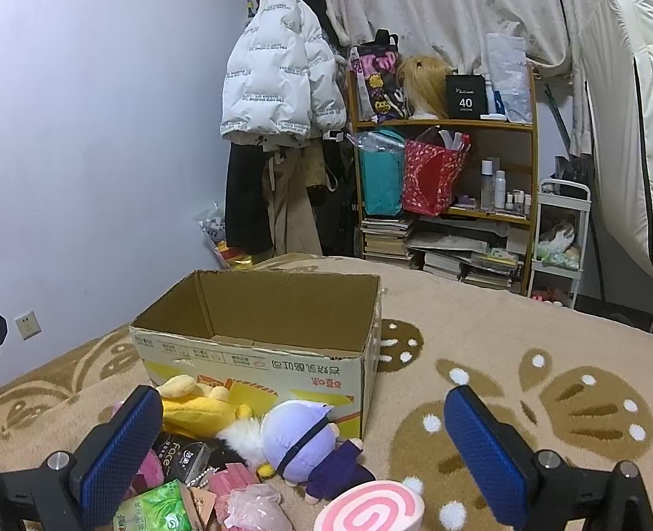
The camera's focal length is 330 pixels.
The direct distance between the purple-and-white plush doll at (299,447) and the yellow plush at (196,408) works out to 9.0 centimeters.
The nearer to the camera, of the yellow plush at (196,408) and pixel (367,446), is the yellow plush at (196,408).
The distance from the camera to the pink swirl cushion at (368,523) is 17.0 centimeters.
